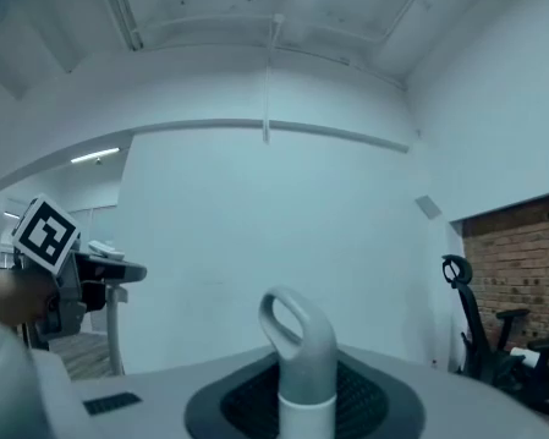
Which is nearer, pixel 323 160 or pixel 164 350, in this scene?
pixel 164 350

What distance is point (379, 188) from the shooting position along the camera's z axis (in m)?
1.260

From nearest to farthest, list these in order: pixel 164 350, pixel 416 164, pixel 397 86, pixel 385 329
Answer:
pixel 164 350, pixel 385 329, pixel 416 164, pixel 397 86

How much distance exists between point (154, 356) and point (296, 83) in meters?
2.167

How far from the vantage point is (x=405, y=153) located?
1.381 metres

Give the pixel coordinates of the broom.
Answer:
(305, 389)

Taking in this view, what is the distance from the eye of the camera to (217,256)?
106.5cm

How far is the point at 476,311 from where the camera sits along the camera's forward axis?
42.3 cm

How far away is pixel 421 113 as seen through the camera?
1.308 m

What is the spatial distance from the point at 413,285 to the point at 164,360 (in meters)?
1.791

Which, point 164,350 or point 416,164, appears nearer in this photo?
point 164,350

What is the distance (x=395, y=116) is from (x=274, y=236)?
1.548 m

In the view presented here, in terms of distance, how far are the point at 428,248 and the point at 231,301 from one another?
1529 millimetres

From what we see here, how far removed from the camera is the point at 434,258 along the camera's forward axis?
1.115 meters

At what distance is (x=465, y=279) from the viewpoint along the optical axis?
1.721 feet

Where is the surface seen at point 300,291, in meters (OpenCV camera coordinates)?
(0.145, 0.428, 1.036)

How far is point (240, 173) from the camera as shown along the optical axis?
1208 millimetres

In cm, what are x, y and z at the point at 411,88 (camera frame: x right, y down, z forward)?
(129.7, -141.4, 141.0)
